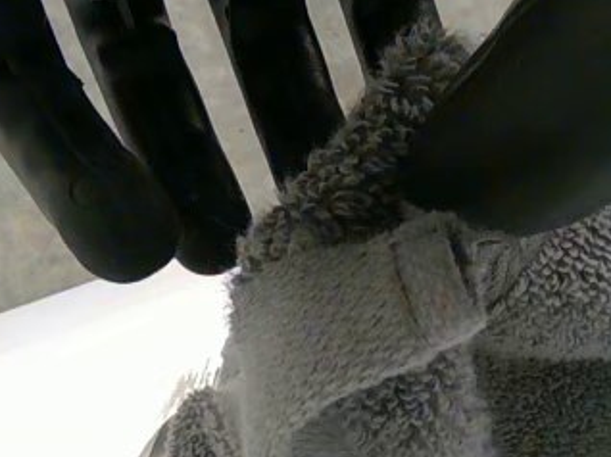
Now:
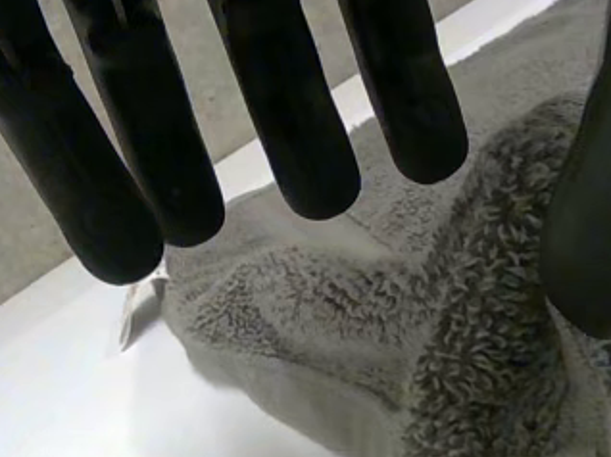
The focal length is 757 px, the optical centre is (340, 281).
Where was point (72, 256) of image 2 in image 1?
out of view
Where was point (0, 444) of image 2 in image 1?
out of view
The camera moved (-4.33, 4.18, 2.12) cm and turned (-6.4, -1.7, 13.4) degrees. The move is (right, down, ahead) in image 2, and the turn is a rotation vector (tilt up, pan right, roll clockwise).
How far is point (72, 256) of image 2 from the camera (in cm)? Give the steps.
Same point in image 1: out of view, so can't triangulate
Estimated depth ≈ 65.6 cm
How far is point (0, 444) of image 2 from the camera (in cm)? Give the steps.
Same point in image 1: out of view, so can't triangulate
Estimated depth ≈ 35.6 cm
